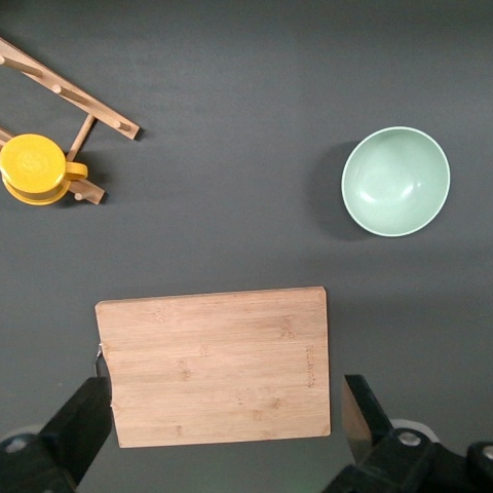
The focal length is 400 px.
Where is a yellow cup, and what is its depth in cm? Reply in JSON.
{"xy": [36, 169], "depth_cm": 43.8}
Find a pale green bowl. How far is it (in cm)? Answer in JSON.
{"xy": [396, 174], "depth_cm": 52.7}
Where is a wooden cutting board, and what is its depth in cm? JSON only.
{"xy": [223, 367], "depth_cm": 58.7}
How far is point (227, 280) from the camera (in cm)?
57.3
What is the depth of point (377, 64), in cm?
51.2
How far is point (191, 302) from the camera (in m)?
0.567
